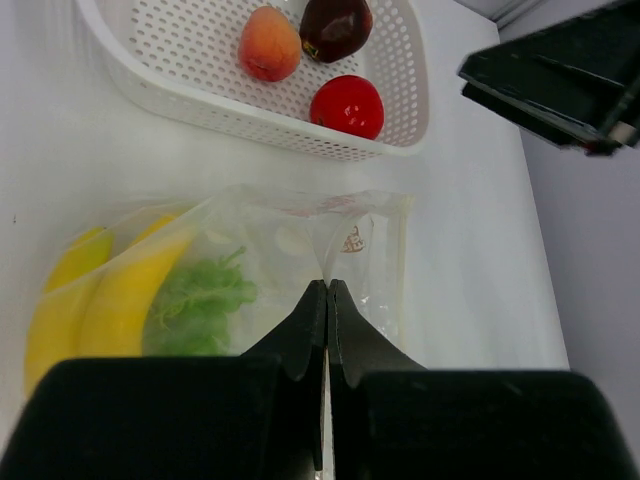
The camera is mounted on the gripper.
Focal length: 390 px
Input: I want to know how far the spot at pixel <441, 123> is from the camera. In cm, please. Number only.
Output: 59.4
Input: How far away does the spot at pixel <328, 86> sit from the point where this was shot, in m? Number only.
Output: 0.402
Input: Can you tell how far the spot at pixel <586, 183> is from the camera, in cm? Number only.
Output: 66.4
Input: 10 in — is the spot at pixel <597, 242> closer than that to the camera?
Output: no
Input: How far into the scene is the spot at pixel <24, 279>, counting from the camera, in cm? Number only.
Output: 27.8
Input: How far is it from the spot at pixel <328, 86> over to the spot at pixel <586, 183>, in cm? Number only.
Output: 52.1
